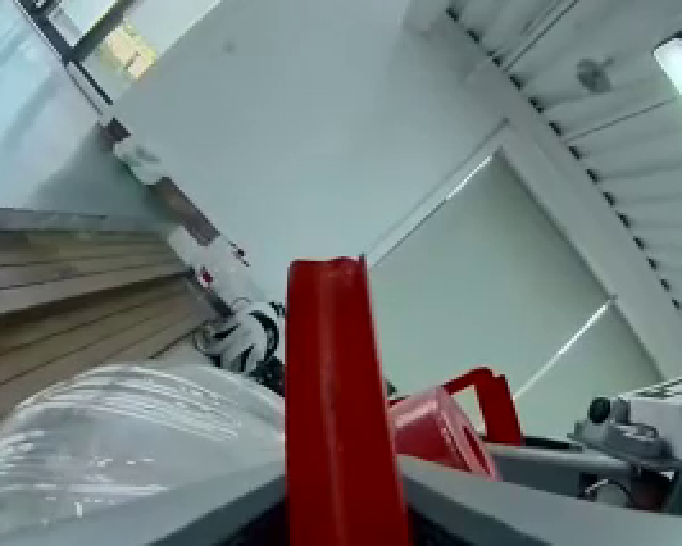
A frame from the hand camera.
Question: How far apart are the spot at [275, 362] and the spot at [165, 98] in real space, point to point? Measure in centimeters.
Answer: 226.2

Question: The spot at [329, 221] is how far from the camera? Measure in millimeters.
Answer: 2898

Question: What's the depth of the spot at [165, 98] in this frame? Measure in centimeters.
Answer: 280.7

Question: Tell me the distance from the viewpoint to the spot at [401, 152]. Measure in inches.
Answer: 112.8

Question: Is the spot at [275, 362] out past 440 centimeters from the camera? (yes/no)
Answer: No

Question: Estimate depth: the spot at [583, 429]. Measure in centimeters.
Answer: 22.8

